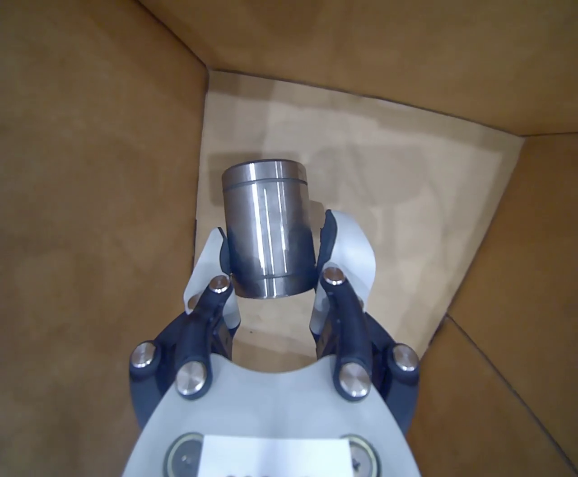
The metal cylinder at column 266, row 212 sits 0.10 metres from the camera.
The box at column 91, row 181 appears at a camera distance of 0.08 metres.
Of the spot at column 474, row 291 and the spot at column 393, row 70, the one nearer the lens is the spot at column 393, row 70.
The camera sees the spot at column 437, row 357 at a depth of 0.17 metres.
A straight line from the spot at column 437, row 357 to the metal cylinder at column 266, row 212 would be 0.19 metres long.
In this image, the depth of the spot at column 105, row 307 is roughly 0.10 metres.
A straight line from the spot at column 474, row 291 to the box at column 91, row 181 would be 0.23 metres long.
From the lens, the spot at column 407, row 67 is about 0.09 metres away.
